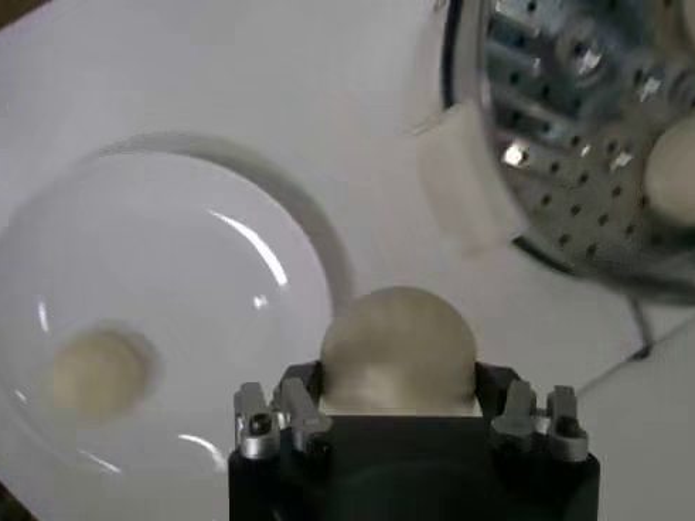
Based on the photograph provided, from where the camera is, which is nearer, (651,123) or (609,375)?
(651,123)

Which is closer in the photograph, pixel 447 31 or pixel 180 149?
pixel 447 31

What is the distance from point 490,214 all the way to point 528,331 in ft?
0.93

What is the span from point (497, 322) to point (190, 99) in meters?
0.38

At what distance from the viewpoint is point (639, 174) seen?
330 millimetres

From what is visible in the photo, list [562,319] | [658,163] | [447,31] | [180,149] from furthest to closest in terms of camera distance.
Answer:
[562,319] → [180,149] → [658,163] → [447,31]

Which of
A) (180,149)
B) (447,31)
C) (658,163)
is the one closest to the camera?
(447,31)

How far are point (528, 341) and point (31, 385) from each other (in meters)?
0.51

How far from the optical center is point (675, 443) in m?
0.44

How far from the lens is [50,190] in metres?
0.42

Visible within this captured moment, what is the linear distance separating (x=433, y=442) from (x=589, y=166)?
0.26m

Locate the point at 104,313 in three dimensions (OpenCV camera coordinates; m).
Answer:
(-0.234, 0.051, 0.461)

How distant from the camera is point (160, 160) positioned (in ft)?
1.37

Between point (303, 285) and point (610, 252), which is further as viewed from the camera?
point (303, 285)

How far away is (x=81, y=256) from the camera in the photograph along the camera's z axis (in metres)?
0.45

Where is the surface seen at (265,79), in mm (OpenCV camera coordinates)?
(-75, -167, 434)

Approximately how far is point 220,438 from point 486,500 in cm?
42.8

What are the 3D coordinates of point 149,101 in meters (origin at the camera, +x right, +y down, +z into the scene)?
(-0.178, -0.144, 0.430)

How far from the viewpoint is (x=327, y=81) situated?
0.44m

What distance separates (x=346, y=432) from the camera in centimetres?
15.9

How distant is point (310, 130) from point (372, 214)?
10.0 cm

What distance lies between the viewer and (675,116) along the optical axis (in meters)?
0.32

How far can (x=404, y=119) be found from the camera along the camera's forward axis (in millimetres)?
450
